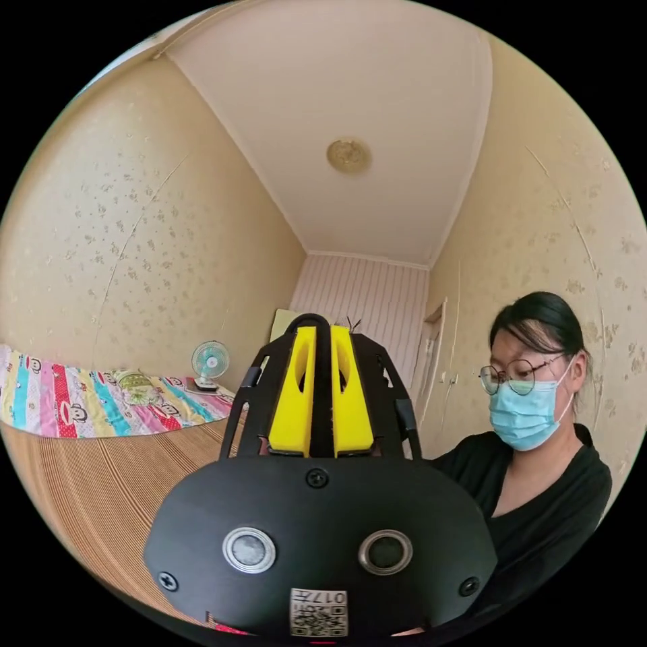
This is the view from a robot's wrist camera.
<question>What depth does the camera see the surface at (284, 247) at?</question>
<answer>3.38 m from the camera.</answer>
<question>What depth does the camera see the surface at (174, 278) at?</question>
<answer>1.57 m from the camera.</answer>
<question>What depth does the camera see the surface at (203, 205) at?</question>
<answer>1.64 m from the camera.</answer>
